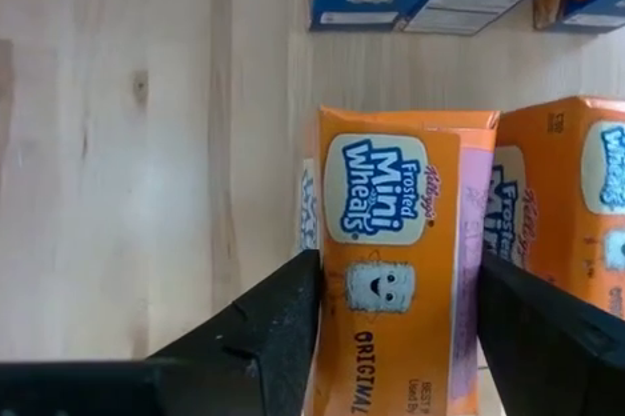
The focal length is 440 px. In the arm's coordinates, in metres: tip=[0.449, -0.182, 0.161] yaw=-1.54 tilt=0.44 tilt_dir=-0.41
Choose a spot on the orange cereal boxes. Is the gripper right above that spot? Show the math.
Orange cereal boxes: pixel (400, 262)
Spot straight below the gripper: (406, 271)
Gap right in the picture ~ -0.006 m
Gap up in the picture ~ 0.004 m
Picture right, in the arm's axes = (cos(yaw), sin(yaw)) = (cos(-1.54), sin(-1.54)) = (0.031, -1.000)
Picture up, in the arm's axes = (-sin(yaw), cos(yaw)) = (1.000, 0.031)
Move = gap right * picture right + gap up * picture up = -0.006 * (0.031, -1.000) + 0.004 * (1.000, 0.031) = (0.004, 0.006) m
New position = tip + move = (0.449, -0.182) + (0.004, 0.006) = (0.453, -0.176) m
Distance to move = sqrt(0.004**2 + 0.006**2) = 0.007 m
Lined up (within 0.02 m)? 0.007 < 0.02, so yes
